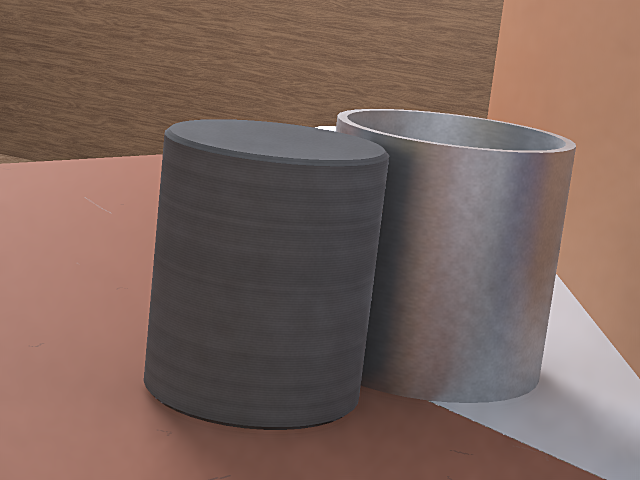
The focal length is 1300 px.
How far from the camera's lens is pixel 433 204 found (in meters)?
0.373

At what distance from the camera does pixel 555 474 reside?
342 mm

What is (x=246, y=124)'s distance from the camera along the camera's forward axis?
38.0cm

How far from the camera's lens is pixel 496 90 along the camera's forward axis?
75.0 cm

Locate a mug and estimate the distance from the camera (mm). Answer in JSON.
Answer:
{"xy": [462, 253], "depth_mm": 375}

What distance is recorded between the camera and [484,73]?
12.315 ft

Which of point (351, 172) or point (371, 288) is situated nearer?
point (351, 172)

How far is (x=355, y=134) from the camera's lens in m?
0.386

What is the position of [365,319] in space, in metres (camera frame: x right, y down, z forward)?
(0.013, 0.022, 0.363)

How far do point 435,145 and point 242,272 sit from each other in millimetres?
71

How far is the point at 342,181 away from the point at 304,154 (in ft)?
0.040

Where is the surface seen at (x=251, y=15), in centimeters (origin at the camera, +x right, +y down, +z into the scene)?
(-21.2, -69.4, 402.7)

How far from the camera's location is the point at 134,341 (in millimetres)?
409

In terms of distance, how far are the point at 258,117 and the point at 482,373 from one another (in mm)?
3721

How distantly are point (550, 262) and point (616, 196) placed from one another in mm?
96

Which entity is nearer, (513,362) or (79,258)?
(513,362)

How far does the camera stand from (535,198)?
37.9cm

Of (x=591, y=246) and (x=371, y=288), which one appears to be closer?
(x=371, y=288)
